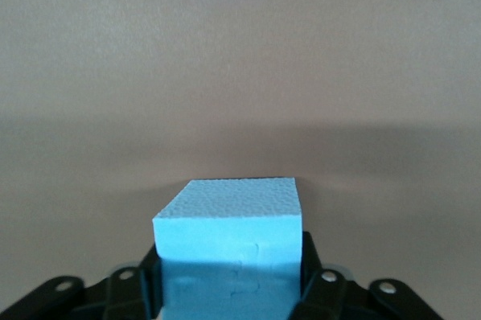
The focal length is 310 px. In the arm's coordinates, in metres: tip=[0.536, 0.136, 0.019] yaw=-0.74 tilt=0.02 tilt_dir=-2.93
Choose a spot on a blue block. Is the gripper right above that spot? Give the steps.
Blue block: pixel (227, 235)
Going straight down, the gripper lands at: (238, 246)
Error right in the picture: about -0.001 m
Error up in the picture: about 0.023 m
Picture right, in the arm's axes = (cos(yaw), sin(yaw)) = (cos(-0.74), sin(-0.74)) = (0.738, -0.674)
Picture up, in the arm's axes = (-sin(yaw), cos(yaw)) = (0.674, 0.738)
Move = error right * picture right + error up * picture up = -0.001 * (0.738, -0.674) + 0.023 * (0.674, 0.738) = (0.015, 0.018) m
Target = tip + move = (0.536, 0.136) + (0.015, 0.018) = (0.551, 0.154) m
Length of the move = sqrt(0.015^2 + 0.018^2) = 0.023 m
Lined up (within 0.02 m)? 0.023 >= 0.02, so no
